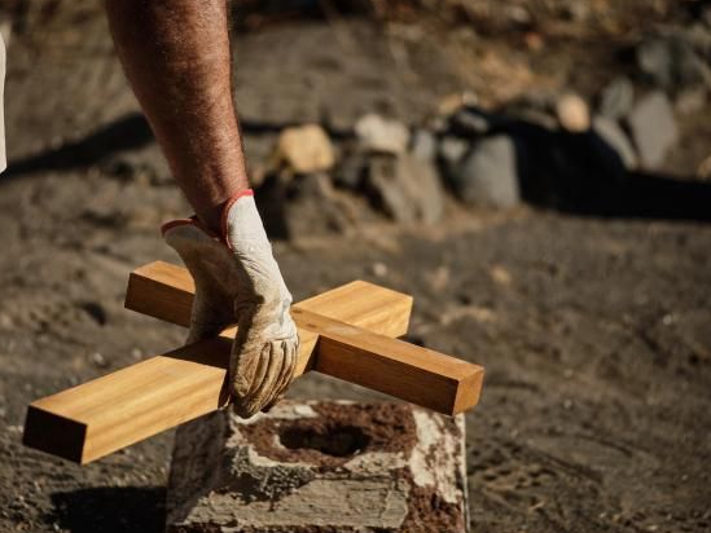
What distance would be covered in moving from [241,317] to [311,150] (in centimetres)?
630

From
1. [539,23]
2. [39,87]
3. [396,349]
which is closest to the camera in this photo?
[396,349]

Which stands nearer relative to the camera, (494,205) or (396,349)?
(396,349)

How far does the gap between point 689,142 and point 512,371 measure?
510cm

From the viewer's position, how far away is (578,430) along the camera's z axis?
22.8 feet

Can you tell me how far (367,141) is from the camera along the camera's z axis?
10.6 m

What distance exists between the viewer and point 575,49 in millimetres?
14296

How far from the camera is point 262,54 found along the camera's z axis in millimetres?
12725

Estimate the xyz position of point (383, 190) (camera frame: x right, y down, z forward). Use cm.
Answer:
(12, -32, 982)

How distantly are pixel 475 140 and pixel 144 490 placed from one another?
547cm

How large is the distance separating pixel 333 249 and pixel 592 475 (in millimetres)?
3135

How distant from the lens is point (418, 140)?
1077 centimetres

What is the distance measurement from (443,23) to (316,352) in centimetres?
1006

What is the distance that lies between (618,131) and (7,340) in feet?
17.2

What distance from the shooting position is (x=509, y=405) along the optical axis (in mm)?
7208

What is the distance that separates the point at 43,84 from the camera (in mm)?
12608

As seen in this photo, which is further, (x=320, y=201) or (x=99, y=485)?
(x=320, y=201)

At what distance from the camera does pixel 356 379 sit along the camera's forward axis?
165 inches

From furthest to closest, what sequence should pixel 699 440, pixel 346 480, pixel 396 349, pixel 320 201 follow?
pixel 320 201 → pixel 699 440 → pixel 346 480 → pixel 396 349

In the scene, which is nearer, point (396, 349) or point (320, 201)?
point (396, 349)

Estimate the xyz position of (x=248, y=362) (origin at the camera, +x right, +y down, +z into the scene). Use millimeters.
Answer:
(-178, 160, 3796)

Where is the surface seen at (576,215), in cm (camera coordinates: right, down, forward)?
(102, -24, 1065)

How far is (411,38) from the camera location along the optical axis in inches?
536
